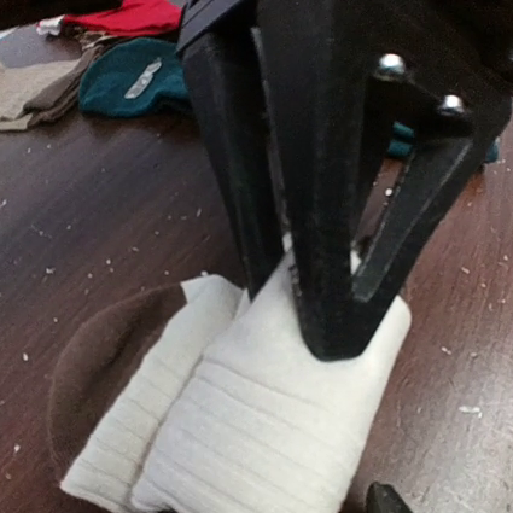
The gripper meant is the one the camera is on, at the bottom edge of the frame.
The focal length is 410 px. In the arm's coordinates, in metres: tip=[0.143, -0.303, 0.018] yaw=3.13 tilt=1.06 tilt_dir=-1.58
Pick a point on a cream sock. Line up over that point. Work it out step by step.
Cream sock: pixel (255, 454)
Where the gripper would land: (285, 504)
Gap right in the image ≈ -0.005 m
Gap up in the image ≈ 0.007 m
Image right, in the arm's axes = (cos(yaw), sin(yaw)) = (cos(3.13), sin(3.13)) = (-1.000, 0.012)
Image up, in the arm's axes = (-sin(yaw), cos(yaw)) = (-0.012, -1.000)
Move = gap right × image right + gap up × image up = -0.005 × (-1.000, 0.012) + 0.007 × (-0.012, -1.000) = (0.005, -0.007) m
Goal = tip + move = (0.143, -0.303) + (0.005, -0.007) = (0.148, -0.310) m
Distance to move = √(0.005² + (-0.007)²) = 0.009 m
Lined up before the move (within 0.02 m)? 0.009 < 0.02, so yes
